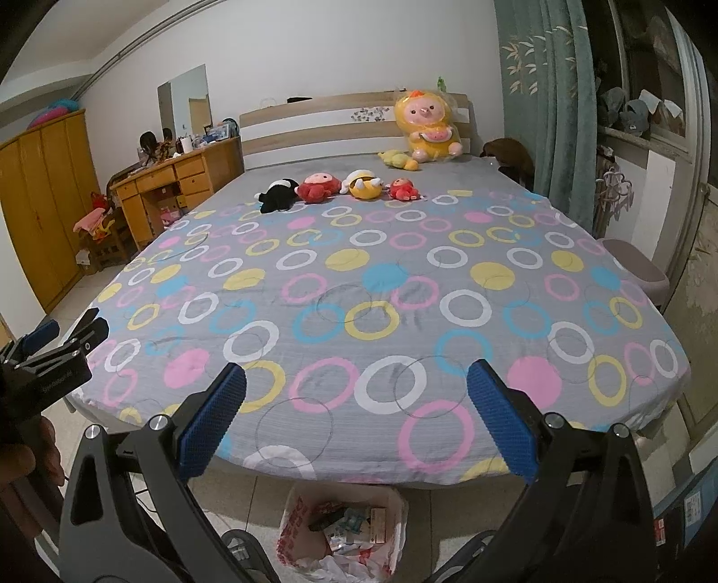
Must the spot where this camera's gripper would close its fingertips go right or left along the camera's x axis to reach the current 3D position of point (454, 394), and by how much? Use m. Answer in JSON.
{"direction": "right", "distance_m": 0.135}

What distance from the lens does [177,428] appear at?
2.58 inches

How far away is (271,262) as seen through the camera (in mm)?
721

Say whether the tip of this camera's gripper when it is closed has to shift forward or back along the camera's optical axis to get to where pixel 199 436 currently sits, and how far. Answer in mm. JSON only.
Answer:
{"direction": "back", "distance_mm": 59}

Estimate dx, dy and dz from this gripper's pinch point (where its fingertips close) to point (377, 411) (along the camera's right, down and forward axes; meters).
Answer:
(0.024, 0.131, 0.219)

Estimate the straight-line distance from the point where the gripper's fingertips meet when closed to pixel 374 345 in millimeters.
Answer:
331

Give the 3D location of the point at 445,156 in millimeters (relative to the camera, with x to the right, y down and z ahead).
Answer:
(553, -839, 1552)

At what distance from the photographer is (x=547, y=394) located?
12.71 inches

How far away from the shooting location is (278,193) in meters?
1.102

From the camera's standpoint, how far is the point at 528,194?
1.014m

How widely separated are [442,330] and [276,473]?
0.352m

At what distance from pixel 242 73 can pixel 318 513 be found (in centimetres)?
268.4

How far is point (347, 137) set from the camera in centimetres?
182.9

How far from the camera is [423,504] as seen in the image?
0.548 metres

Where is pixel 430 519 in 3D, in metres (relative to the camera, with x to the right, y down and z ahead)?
(0.184, 0.596, 0.507)

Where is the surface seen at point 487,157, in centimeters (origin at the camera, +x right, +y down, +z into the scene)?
(85.8, -87.5, 155.7)

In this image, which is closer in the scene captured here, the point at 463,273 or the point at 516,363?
the point at 516,363

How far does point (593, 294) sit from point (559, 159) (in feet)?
3.085

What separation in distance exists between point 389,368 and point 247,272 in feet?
1.541

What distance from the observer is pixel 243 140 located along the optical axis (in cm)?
186.3

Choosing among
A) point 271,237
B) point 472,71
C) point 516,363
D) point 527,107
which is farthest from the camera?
point 472,71

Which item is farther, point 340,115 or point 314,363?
point 340,115

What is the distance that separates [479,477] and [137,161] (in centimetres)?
343.7

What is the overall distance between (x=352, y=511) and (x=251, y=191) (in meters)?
1.527

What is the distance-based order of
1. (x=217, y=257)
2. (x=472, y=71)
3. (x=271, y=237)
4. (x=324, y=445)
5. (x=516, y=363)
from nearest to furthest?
(x=324, y=445) < (x=516, y=363) < (x=217, y=257) < (x=271, y=237) < (x=472, y=71)

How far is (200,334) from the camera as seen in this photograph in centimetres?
50.3

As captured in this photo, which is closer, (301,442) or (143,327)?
(301,442)
